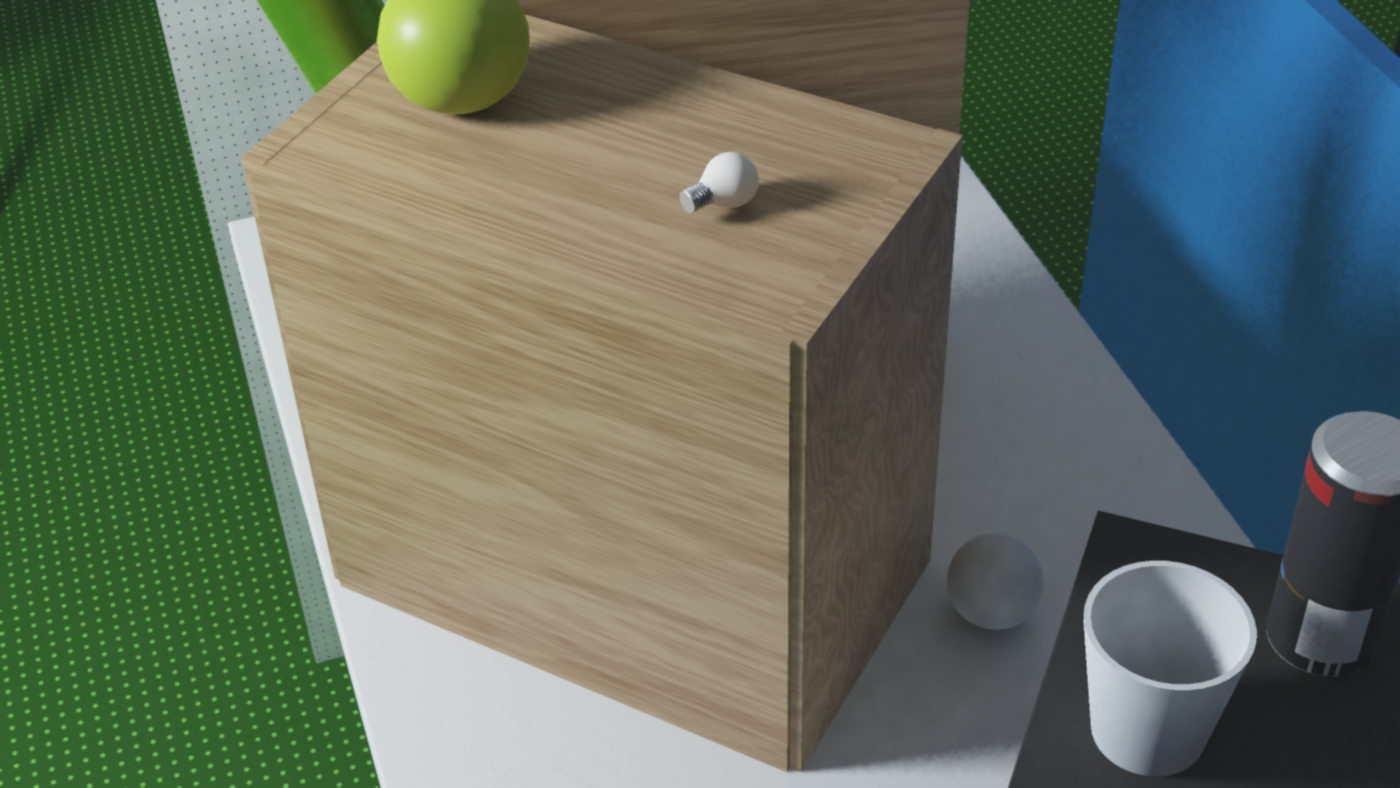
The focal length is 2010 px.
How far away does the cup at column 1162, row 645 sit from the point where this was shot?
=> About 95.4 centimeters from the camera.
How far into the scene is the bulb at column 723, row 183, counting from the camera?
=> 96.2 centimeters from the camera.
how far between the cup at column 1162, row 645 and the can at column 1341, row 548
=> approx 9.6 centimeters
Does pixel column 581, row 590 fall at a range of less than 200 centimeters from the camera? Yes or no?
=> yes
In the actual world, the bulb at column 723, row 183 is how far from the ball at column 995, row 581?
=> Somewhere around 32.5 centimeters.
What's the 3D distance pixel column 846, row 653 to pixel column 234, row 135?
=> I get 81.4 centimeters.
Estimate depth: the ball at column 995, row 581.
=> The depth is 115.5 centimeters.
